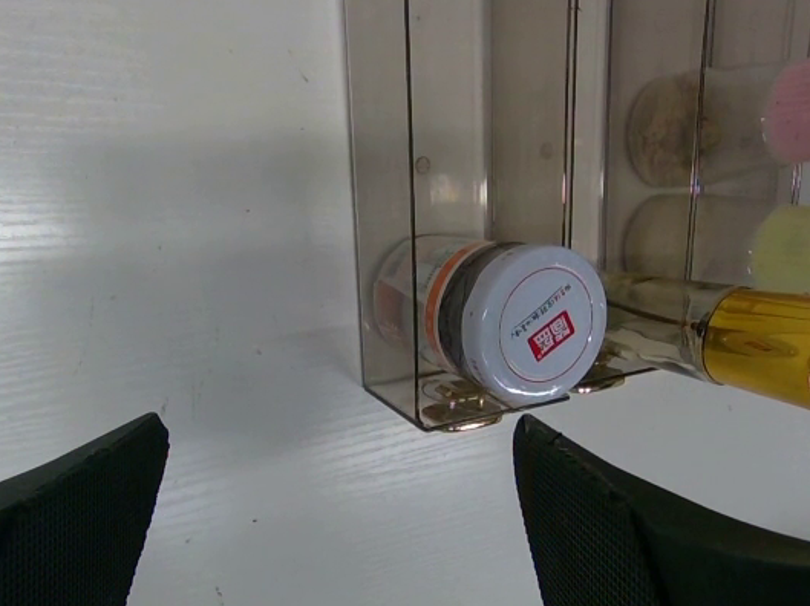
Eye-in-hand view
Question: Could you check which is nearer to the camera, the white-lidded jar seen at [510, 312] or the yellow-green lid seen at [800, 254]?
Answer: the white-lidded jar

Question: Need to know how long the white-lidded jar seen at [510, 312] is before moving on. (in centimetres) Round it. Write numbers in words.
Answer: ten centimetres

Question: width of the white-lidded jar seen at [510, 312] in centimetres? Round it. Write numbers in words.
Answer: five centimetres

Question: how far away is the white-lidded jar seen at [510, 312] from the pink-white lid seen at [807, 114]
(in centimetres) Round it. Write numbers in words.
Answer: eighteen centimetres

